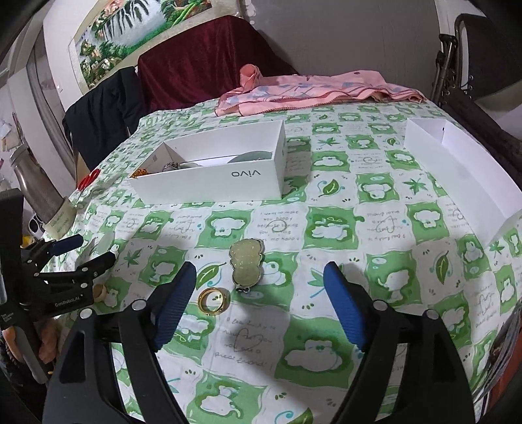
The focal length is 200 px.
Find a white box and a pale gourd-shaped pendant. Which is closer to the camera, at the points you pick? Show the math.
White box: pixel (254, 180), depth ≈ 18.0 cm
Pale gourd-shaped pendant: pixel (245, 252), depth ≈ 15.8 cm
Compare the depths: 15.8 < 18.0
Closer: pale gourd-shaped pendant
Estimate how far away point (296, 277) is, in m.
0.133
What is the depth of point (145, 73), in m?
0.527
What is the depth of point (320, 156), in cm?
22.8
